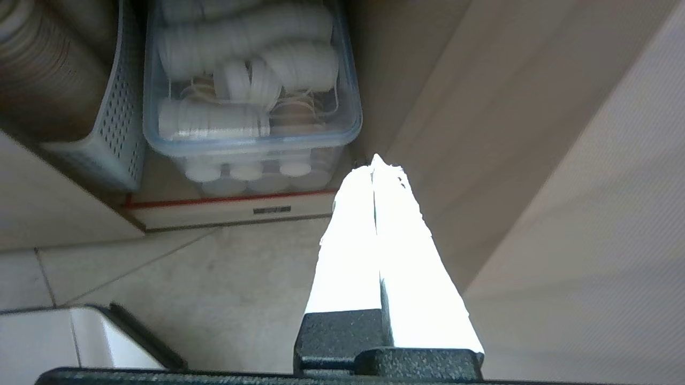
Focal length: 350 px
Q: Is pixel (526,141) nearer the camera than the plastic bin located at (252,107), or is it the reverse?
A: Pixel (526,141)
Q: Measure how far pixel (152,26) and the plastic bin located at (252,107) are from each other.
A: 19.6 centimetres
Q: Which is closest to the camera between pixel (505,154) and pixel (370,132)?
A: Pixel (505,154)
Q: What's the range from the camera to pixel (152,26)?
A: 51.8 centimetres
